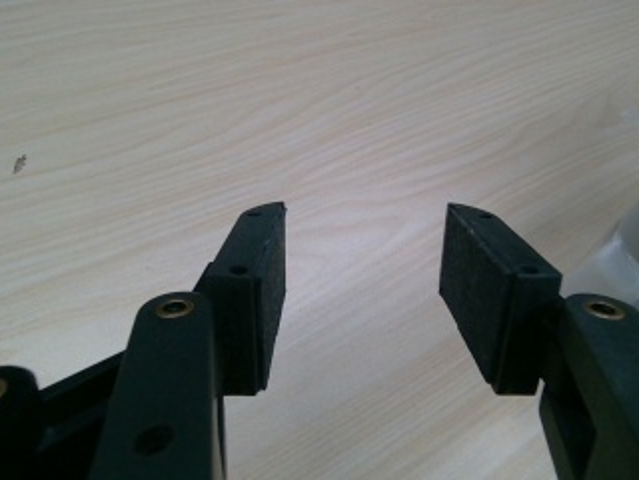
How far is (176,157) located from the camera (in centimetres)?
28.0

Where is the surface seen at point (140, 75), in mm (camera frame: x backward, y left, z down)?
(-328, 133, -123)

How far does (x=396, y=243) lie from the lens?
25.3 cm

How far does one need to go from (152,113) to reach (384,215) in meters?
0.175

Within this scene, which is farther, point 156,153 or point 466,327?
point 156,153

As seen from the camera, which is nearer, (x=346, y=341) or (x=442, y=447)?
(x=442, y=447)

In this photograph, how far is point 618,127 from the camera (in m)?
0.337

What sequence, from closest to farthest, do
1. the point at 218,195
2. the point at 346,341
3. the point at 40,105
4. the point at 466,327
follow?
the point at 466,327 < the point at 346,341 < the point at 218,195 < the point at 40,105

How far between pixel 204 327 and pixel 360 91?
30.0 cm

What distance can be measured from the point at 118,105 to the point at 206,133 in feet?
0.222

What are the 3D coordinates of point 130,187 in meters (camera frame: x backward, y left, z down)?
(-0.264, 0.113, -0.032)

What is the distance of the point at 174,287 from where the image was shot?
22.6cm

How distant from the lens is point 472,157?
0.301 meters

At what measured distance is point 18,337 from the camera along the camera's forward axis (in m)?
0.206

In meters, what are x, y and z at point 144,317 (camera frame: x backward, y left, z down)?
(-0.073, 0.029, 0.013)

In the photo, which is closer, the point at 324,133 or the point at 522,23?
the point at 324,133

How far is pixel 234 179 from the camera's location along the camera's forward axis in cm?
27.3

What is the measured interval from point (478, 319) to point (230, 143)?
0.236m

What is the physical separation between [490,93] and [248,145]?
0.204 m

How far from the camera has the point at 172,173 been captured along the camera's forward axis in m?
0.273

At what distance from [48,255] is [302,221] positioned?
0.136m

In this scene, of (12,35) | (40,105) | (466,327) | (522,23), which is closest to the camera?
(466,327)

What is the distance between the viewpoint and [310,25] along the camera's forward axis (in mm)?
389
